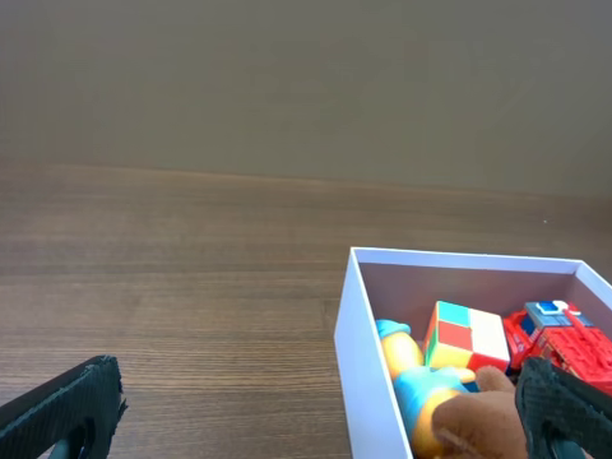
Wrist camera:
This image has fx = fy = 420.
Prompt: what is distance of the spot at (592, 332) to the camera
a: 490mm
b: 289mm
c: 830mm
Response: b

Prompt: Is it the case that the spot at (488, 420) lies farther from the camera than the spot at (338, 366)?
a: No
b: Yes
Response: a

Prompt: How far are the spot at (319, 230) and the spot at (338, 366) from each other?
a: 210mm
b: 110mm
Response: a

Prompt: The spot at (474, 225) and the spot at (553, 156): distance?
a: 220mm
b: 131mm
Response: a

Prompt: What's the camera's distance to the spot at (319, 230)?
a: 502mm
b: 254mm
Response: a

